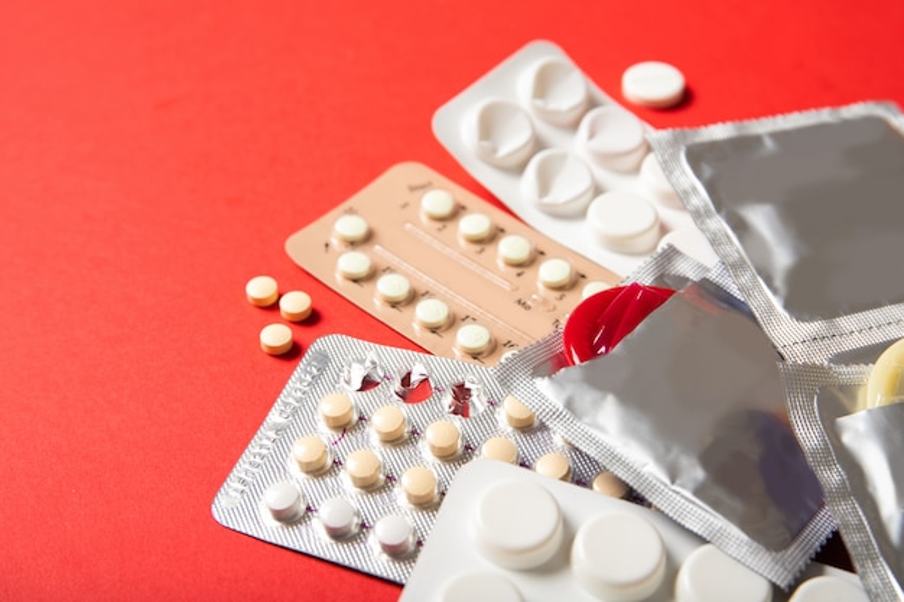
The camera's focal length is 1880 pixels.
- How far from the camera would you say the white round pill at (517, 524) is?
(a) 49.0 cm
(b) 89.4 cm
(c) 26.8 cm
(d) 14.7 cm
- (c)
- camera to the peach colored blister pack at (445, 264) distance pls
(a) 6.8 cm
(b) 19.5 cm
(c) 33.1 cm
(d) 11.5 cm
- (c)
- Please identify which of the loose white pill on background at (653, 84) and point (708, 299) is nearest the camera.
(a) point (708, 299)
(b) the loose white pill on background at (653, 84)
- (a)
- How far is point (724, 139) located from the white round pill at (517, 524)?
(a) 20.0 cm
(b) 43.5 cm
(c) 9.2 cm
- (c)
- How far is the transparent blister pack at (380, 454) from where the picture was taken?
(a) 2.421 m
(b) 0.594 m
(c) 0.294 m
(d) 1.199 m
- (c)
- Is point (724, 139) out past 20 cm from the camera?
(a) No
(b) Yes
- (b)
